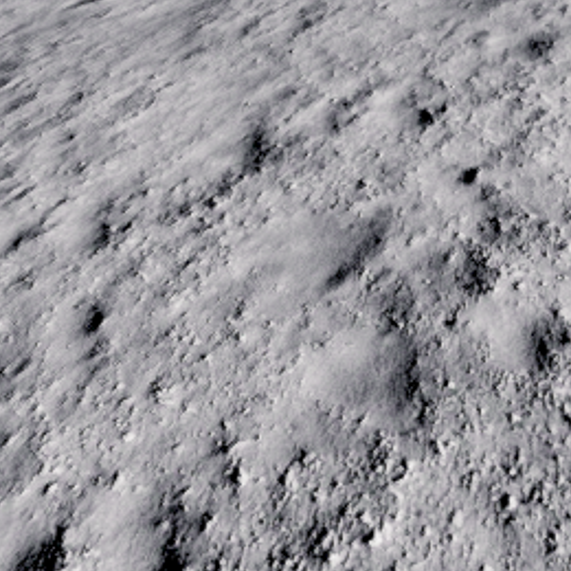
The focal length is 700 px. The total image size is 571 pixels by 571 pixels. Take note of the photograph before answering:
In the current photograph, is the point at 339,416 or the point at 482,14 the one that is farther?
the point at 482,14

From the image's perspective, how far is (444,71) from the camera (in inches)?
366

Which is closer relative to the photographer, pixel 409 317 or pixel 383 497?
pixel 383 497

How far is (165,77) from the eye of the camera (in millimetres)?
11037

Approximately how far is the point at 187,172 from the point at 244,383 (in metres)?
3.50

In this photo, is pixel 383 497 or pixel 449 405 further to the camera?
pixel 449 405

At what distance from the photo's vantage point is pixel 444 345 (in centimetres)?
599

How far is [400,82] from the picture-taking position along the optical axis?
9.32 m

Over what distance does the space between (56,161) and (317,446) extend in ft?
19.8

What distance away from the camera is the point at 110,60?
39.8 feet

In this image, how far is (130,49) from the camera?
40.5ft

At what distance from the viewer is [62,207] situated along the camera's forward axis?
8688mm

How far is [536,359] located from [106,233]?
4.76 metres

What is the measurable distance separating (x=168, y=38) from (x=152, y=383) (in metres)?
8.17

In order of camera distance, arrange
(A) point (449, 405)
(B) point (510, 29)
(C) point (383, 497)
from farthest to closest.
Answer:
(B) point (510, 29) → (A) point (449, 405) → (C) point (383, 497)

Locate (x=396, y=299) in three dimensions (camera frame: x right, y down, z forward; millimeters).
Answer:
(977, 78, 6459)

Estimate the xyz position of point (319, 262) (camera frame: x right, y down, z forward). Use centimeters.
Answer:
(33, -27, 701)

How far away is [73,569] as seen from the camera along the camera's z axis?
528 cm

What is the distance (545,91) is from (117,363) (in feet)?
19.4

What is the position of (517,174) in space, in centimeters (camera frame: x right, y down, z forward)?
(243, -119, 738)

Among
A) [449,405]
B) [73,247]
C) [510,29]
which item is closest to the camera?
[449,405]

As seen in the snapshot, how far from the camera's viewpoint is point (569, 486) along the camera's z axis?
4.99 meters

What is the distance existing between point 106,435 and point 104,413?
0.23 metres
